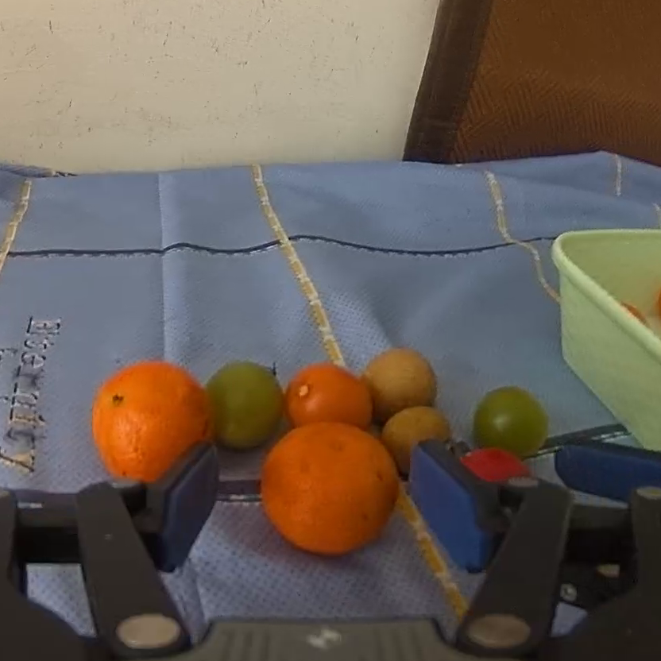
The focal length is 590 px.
- How far back from the lens is the green basket?
- 20.9 cm.
- Do you know how wide the orange at [328, 482] is?
- 4.0 cm.
